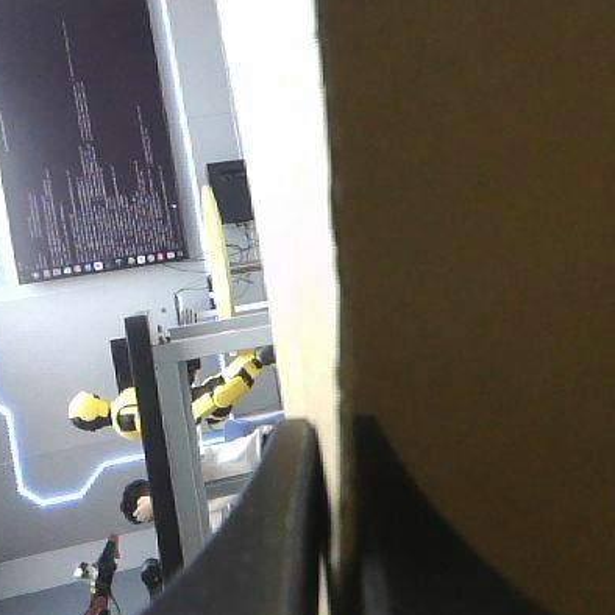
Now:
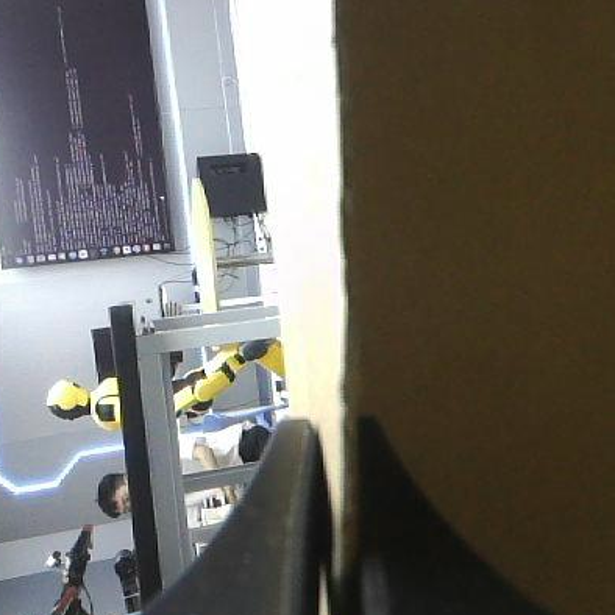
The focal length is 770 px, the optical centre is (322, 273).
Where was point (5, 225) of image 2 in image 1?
[20, 240]
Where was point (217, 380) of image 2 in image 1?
[236, 385]
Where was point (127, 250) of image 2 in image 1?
[141, 260]
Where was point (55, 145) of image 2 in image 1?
[66, 159]
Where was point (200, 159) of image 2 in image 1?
[210, 166]
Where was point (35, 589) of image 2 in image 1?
[63, 600]
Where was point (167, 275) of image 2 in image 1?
[182, 283]
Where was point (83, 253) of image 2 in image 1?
[98, 265]
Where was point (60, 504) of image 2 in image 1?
[85, 516]
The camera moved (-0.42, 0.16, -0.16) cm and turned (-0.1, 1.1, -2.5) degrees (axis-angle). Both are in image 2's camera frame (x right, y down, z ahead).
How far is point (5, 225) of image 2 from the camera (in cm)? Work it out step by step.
In image 1: (20, 240)
Lens distortion: small
Without the rotation = (20, 240) rotated by (0.1, -1.1, 2.5) degrees = (5, 225)
Disparity in x = 5 − 5 = 0 px, too small to triangulate
Depth ≈ 542.8 cm
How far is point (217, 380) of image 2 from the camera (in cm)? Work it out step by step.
In image 1: (236, 385)
Lens distortion: small
Without the rotation = (236, 385) rotated by (0.1, -1.1, 2.5) degrees = (216, 380)
Disparity in x = 216 − 217 = -1 px, too small to triangulate
Depth ≈ 326.3 cm
